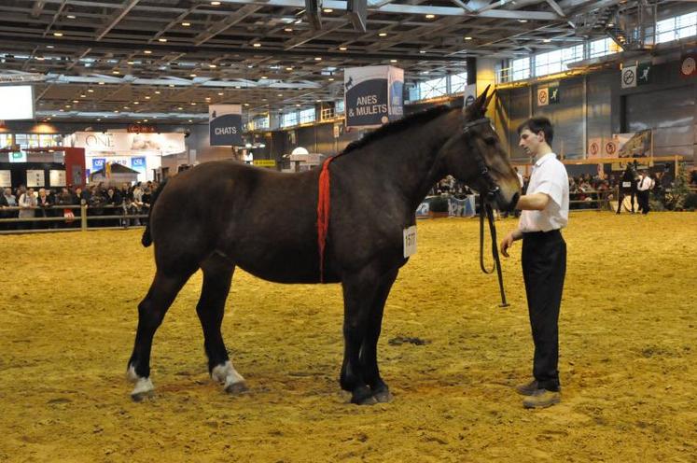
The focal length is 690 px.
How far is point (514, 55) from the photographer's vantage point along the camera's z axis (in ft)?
112

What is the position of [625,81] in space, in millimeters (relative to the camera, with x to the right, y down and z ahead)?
(11922, -6443, 29562)

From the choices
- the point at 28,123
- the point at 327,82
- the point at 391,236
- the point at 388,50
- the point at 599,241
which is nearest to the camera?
the point at 391,236

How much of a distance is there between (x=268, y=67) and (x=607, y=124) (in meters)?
17.0

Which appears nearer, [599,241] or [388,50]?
[599,241]

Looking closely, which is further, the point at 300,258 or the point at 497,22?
the point at 497,22

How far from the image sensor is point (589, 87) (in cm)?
3297

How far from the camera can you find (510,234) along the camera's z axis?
461 cm

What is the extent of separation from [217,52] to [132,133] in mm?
16985

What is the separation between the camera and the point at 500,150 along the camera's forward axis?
442cm

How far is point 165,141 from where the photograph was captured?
145 feet

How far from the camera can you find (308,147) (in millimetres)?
57844

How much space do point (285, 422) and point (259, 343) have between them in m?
2.32

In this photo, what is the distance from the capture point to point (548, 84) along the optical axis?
34312 mm

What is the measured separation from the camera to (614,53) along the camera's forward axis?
95.9ft

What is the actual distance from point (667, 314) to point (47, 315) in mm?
6938

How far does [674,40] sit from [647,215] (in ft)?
26.1

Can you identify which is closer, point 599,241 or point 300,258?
point 300,258

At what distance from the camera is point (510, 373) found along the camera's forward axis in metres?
5.25

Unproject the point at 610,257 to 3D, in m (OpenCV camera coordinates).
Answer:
(4.72, 0.46, 12.36)

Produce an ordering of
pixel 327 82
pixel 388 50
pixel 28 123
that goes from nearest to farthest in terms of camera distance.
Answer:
pixel 388 50, pixel 327 82, pixel 28 123

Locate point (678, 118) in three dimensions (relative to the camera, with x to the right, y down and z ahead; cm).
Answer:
(1383, -475, 2878)

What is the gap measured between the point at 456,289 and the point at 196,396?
526cm
